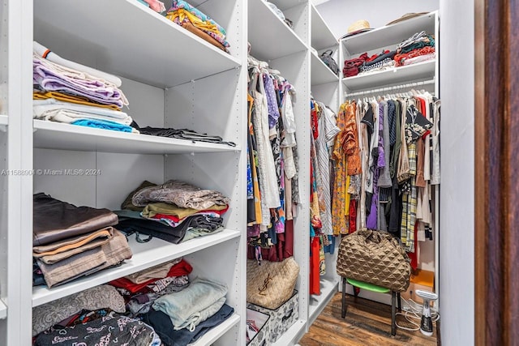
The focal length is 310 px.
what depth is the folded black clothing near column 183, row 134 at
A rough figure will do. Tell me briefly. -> Somewhere near 122 centimeters.
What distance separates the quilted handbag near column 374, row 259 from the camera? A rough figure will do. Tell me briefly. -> 202 centimeters, roughly.
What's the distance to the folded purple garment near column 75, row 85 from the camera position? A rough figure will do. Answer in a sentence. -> The depth is 93 centimeters.
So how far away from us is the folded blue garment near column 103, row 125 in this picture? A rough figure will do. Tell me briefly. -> About 98 centimeters.
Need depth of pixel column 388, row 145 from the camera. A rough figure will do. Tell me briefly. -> About 223 centimeters from the camera.
